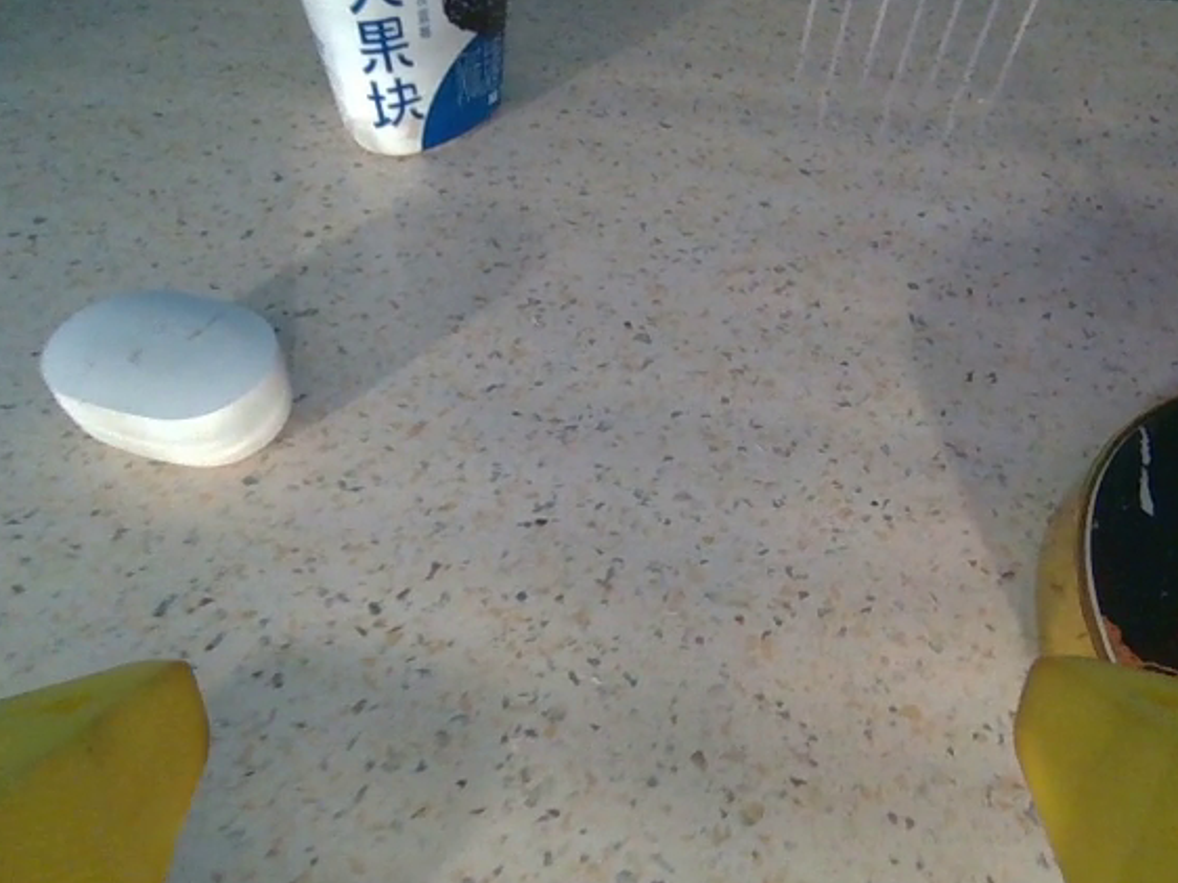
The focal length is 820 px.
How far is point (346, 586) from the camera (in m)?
0.189
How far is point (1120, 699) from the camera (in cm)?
7.7
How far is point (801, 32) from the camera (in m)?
0.375
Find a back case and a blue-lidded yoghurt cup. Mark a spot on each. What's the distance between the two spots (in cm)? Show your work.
Back case: at (168, 376), depth ~ 19.6 cm
Blue-lidded yoghurt cup: at (395, 13), depth ~ 25.6 cm
Offset across the image ~ 12.2 cm
Depth offset = 25.6 - 19.6 = 6.0 cm
Distance = sqrt(offset across the image**2 + depth offset**2) = sqrt(12.2**2 + 6.0**2) = 13.6 cm
